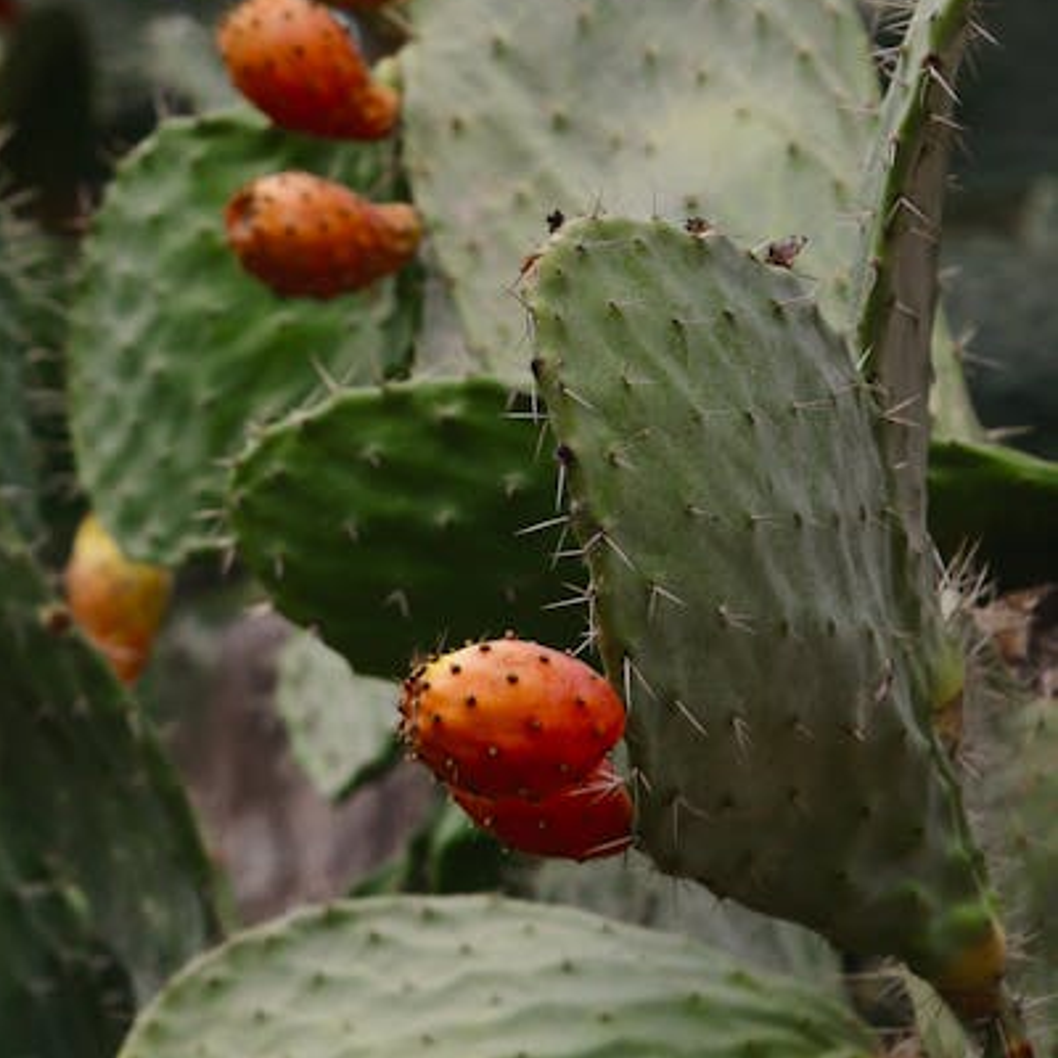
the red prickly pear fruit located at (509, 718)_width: 0.05 metres
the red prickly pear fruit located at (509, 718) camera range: 1.31 metres
